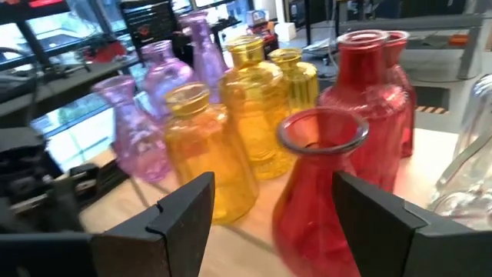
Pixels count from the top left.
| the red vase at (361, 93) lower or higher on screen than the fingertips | Higher |
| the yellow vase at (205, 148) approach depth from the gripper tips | 0.07 m |
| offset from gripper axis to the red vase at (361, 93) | Right by 0.06 m; up by 0.03 m |
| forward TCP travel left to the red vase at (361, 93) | 0.06 m |
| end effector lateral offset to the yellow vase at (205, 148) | Left by 0.04 m |
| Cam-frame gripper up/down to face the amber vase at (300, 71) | Up |
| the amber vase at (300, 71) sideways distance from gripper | Right by 0.04 m |
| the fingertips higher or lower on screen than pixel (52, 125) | Lower |
